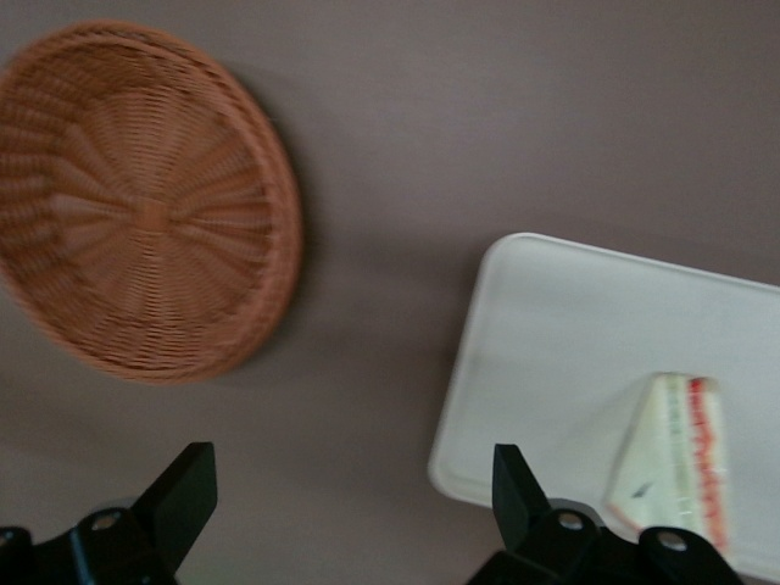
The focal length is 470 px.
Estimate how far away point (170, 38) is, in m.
0.339
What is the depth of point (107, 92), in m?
0.399
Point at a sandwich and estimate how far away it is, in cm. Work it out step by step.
Position in the image: (677, 458)
Edge pixels: (616, 464), (725, 464)
Size in pixels = 725 − 616 = 109 px
Real size ≈ 8.8 cm
Depth = focal length × real size ÷ size in pixels = 470 × 8.8 ÷ 109 = 37.9 cm
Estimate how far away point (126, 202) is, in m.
0.424
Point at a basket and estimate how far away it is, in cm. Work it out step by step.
Position in the image: (146, 202)
Edge pixels: (151, 29), (151, 382)
Size in pixels = 382 − 29 = 353 px
Real size ≈ 28.5 cm
Depth = focal length × real size ÷ size in pixels = 470 × 28.5 ÷ 353 = 37.9 cm
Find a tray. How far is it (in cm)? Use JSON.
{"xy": [574, 330], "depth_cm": 40.6}
